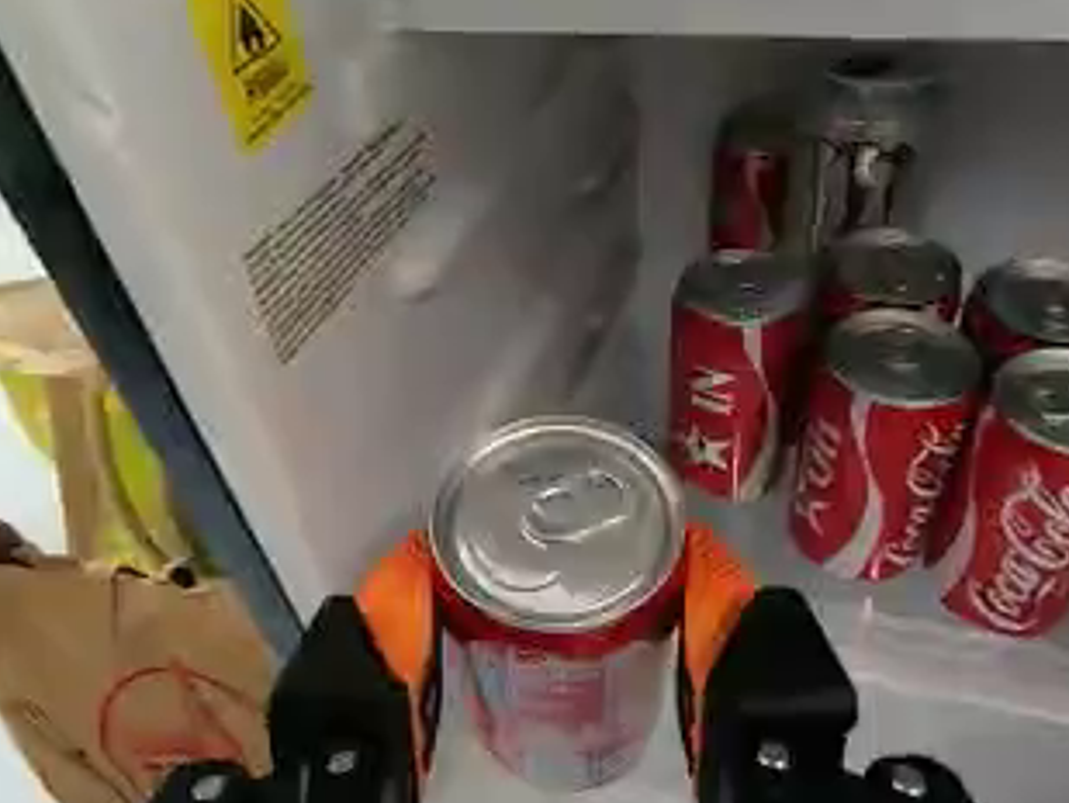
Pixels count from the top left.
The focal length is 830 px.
Input: Jaw opening for the red metal can at (890, 406)? No need to be exact. Don't use digits.
Output: Five centimetres
Input: Measure longest side of the red metal can at (890, 406). No need to be exact. Don't use digits.
Output: Ten centimetres
Input: Work out how far the smaller-looking red can at (738, 302) is from the camera's viewpoint. No need to be exact. Don't use digits.
Output: Thirty-two centimetres
Input: Which has more distance from the camera: the yellow warning label or the red metal can at (890, 406)?
Output: The red metal can
